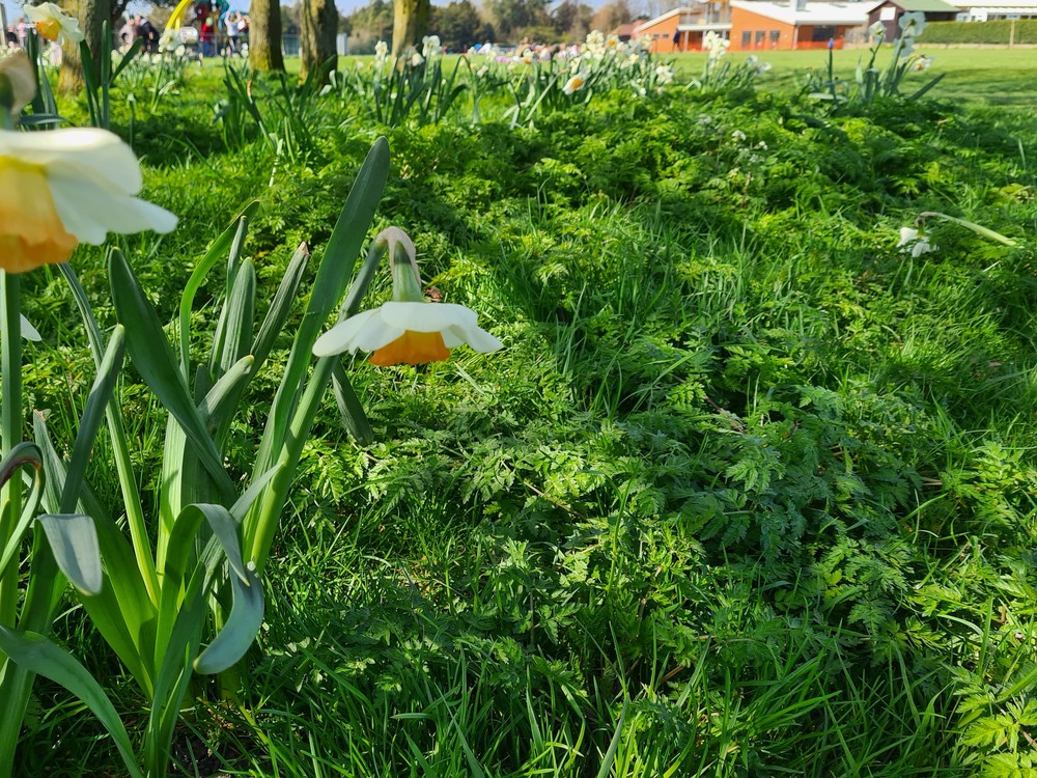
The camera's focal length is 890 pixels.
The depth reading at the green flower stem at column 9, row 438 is 14 in.
